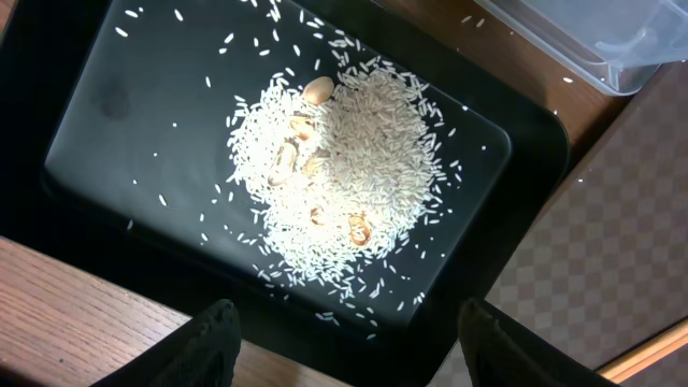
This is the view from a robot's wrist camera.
depth gap point x=244, y=348 vs point x=280, y=17 (centimetres)	3.7
point-to-point distance point x=130, y=325–point x=43, y=346 (centimetres)	5.7
point x=478, y=226 camera range (centimetres)	22.6
point x=130, y=325 range from camera (centimetres)	22.6
camera range to point x=43, y=346 (centimetres)	22.4
est. distance point x=461, y=165 to point x=478, y=226 (centimetres)	4.1
distance from camera to point x=461, y=165 (centimetres)	22.2
